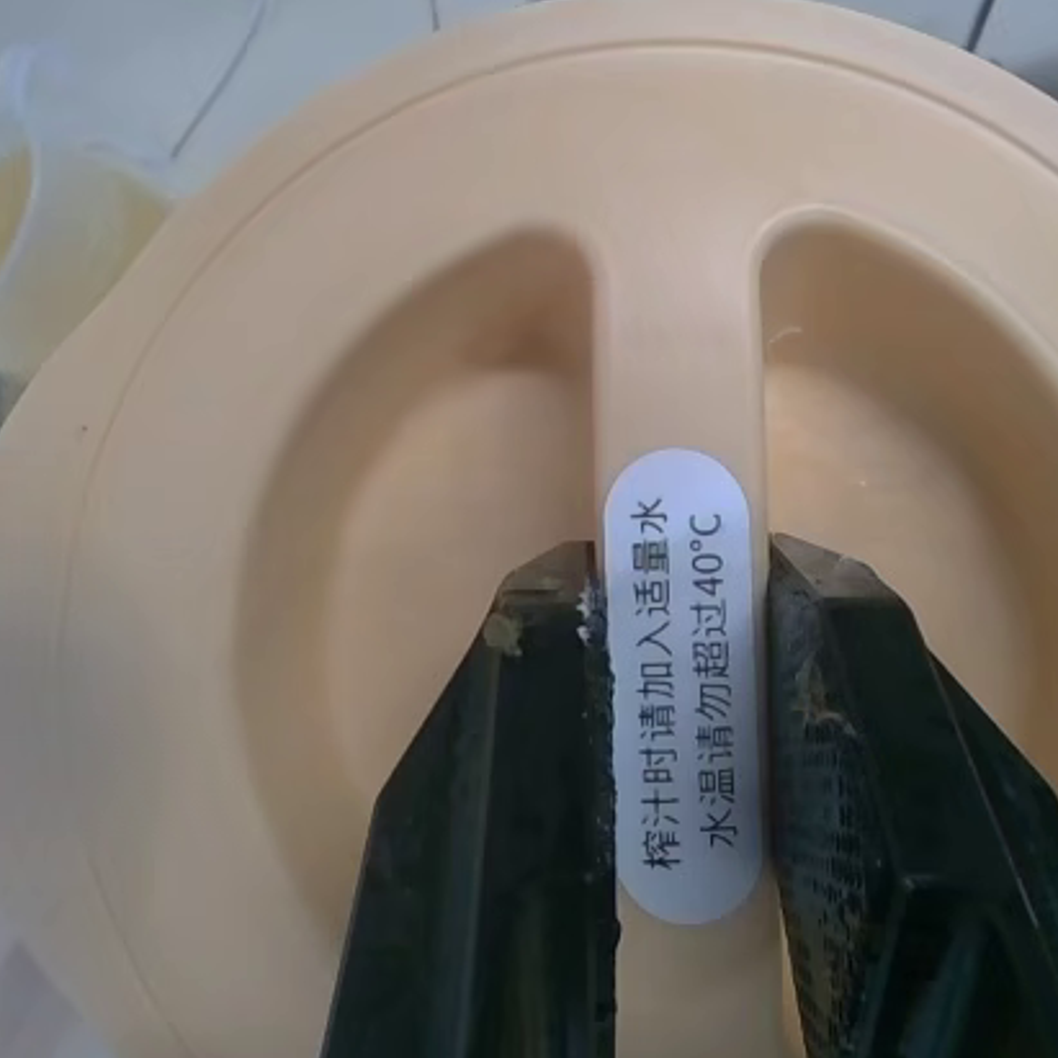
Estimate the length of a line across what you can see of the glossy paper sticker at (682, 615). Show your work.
Real span ~ 4.2 cm
Edges: (674, 448), (697, 921)
Span in pixels = sqrt((697 - 674)**2 + (921 - 448)**2) = 474 px
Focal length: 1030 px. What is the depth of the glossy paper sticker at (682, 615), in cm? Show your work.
Depth = focal length * real span / span in pixels = 1030 * 4.2 / 474 = 9.1 cm
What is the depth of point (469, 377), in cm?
11.9
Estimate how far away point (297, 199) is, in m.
0.108
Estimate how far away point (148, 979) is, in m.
0.099
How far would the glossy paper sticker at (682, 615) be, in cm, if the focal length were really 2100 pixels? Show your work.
Depth = focal length * real span / span in pixels = 2100 * 4.2 / 474 = 18.6 cm
